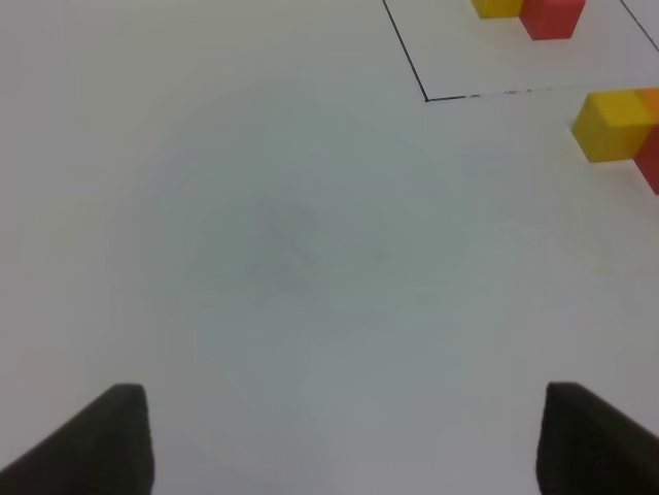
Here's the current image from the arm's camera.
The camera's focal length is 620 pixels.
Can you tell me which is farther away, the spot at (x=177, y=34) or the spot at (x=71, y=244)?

It's the spot at (x=177, y=34).

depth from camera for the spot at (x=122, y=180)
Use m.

Depth: 0.476 metres.

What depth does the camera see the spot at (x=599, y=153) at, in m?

0.499 metres or so.

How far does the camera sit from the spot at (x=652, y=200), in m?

Estimated at 0.483 metres.

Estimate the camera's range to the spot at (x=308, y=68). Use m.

Depth: 0.566 metres.

